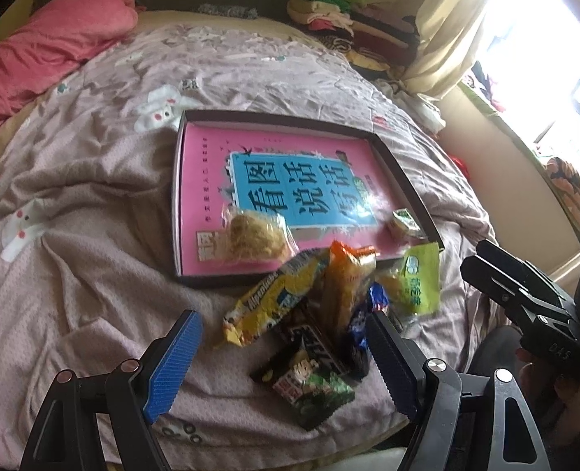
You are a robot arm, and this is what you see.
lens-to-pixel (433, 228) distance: 297 millimeters
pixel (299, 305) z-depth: 198 millimeters
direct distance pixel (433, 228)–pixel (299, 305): 218 millimeters
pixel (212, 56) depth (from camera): 501 millimeters
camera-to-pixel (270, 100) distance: 429 millimeters
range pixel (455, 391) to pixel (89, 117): 457 millimeters
